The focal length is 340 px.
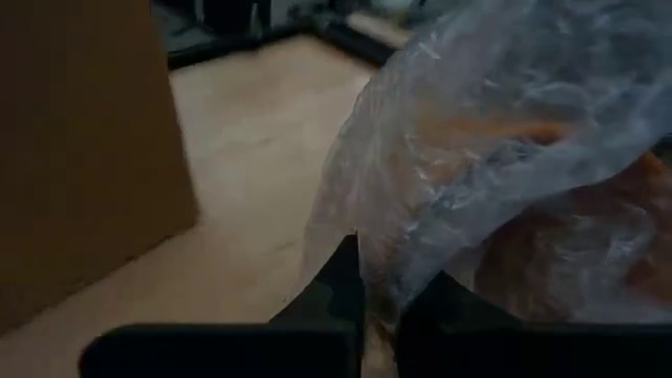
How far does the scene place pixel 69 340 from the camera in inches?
8.72

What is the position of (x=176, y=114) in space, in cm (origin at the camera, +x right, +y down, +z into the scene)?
(-10.5, -4.9, 21.9)

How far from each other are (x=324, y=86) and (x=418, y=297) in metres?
0.466

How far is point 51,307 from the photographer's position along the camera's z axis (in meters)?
0.236

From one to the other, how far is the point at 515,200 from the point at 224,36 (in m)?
0.571

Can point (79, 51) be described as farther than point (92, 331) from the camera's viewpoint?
No

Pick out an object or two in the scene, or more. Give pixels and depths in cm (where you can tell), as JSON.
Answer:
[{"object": "orange mug", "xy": [572, 247]}, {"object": "bubble wrap", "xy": [387, 281], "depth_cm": 8.2}]

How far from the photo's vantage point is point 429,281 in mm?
73

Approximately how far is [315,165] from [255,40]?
30.3cm

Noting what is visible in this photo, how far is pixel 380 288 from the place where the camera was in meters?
0.082

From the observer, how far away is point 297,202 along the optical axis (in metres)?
0.334

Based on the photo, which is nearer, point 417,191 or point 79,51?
point 417,191

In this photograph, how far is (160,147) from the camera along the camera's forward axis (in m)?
0.223

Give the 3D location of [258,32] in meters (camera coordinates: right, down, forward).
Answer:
(-0.132, -0.263, 0.559)

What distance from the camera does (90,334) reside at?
22.6 cm

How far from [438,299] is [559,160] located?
0.124ft

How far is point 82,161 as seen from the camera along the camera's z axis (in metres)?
0.192
